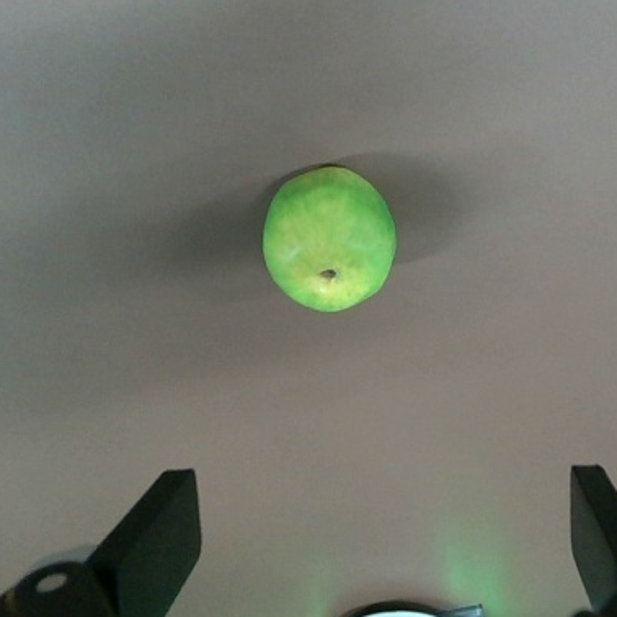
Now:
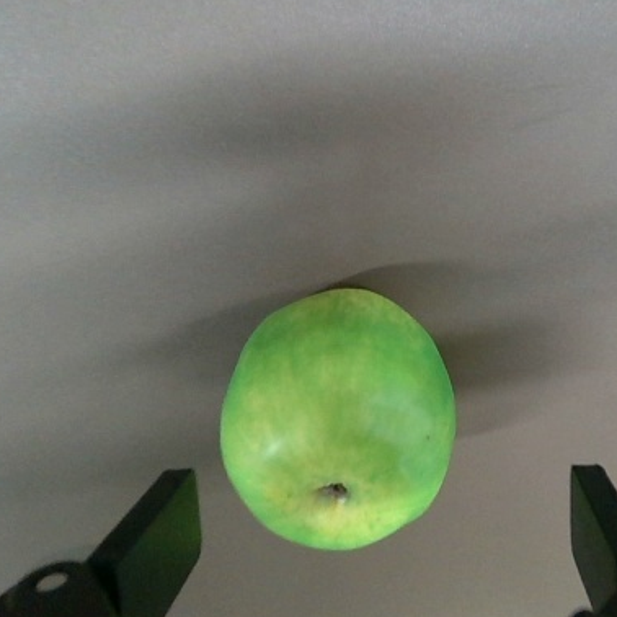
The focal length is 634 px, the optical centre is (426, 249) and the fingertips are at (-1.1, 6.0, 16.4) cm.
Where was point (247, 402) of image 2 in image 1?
[280, 225]
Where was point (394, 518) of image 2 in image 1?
[361, 289]
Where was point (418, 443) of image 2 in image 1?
[375, 248]
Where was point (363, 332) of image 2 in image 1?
[343, 189]
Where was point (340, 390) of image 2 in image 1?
[333, 217]
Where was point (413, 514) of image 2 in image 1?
[372, 289]
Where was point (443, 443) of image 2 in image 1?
[389, 248]
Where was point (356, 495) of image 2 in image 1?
[341, 275]
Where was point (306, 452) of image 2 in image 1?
[315, 250]
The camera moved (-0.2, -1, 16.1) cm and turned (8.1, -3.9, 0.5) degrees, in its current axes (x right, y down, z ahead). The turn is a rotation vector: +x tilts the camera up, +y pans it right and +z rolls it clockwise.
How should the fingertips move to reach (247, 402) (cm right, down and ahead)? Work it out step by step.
Match in image 1: (280, 225)
Lens distortion: small
Corrected for the turn = (280, 225) rotated by (-8.1, 3.9, -0.5) degrees = (324, 316)
Shift in y = 316 - 402 = -86 px
Pixels from centre = 316 - 249 = 67 px
Depth = (focal length · move down - pixels from centre · move ahead) / shift = (634 · (-1) - 67 · 16.1) / (-86) = (-634 - 1078.7) / (-86) = -1712.7 / (-86) = 19.9 cm
Right of the camera = (x - centre x) · depth / focal length = (247 - 426) · 19.9 / 634 = -5.6 cm
Down from the camera = (y - centre y) · depth / focal length = (402 - 249) · 19.9 / 634 = 4.8 cm
Offset = (right, down, depth) - fingertips = (-5.6, 4.8, 19.9) - (-1.1, 6.0, 16.4) = (-4.5, -1.2, 3.5) cm
Would closing now pinch that exact spot? no
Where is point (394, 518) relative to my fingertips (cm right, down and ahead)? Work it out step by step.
Match in image 1: (361, 289)
Lens distortion: small
Corrected for the turn = (361, 289) rotated by (-8.1, 3.9, -0.5) degrees = (404, 380)
Shift in y = 380 - 518 = -138 px
Pixels from centre = 380 - 249 = 131 px
Depth = (focal length · move down - pixels from centre · move ahead) / shift = (634 · (-1) - 131 · 16.1) / (-138) = (-634 - 2109.1) / (-138) = -2743.1 / (-138) = 19.9 cm
Right of the camera = (x - centre x) · depth / focal length = (394 - 426) · 19.9 / 634 = -1.0 cm
Down from the camera = (y - centre y) · depth / focal length = (518 - 249) · 19.9 / 634 = 8.4 cm
Offset = (right, down, depth) - fingertips = (-1.0, 8.4, 19.9) - (-1.1, 6.0, 16.4) = (0.1, 2.4, 3.5) cm
Would closing now pinch that exact spot? no
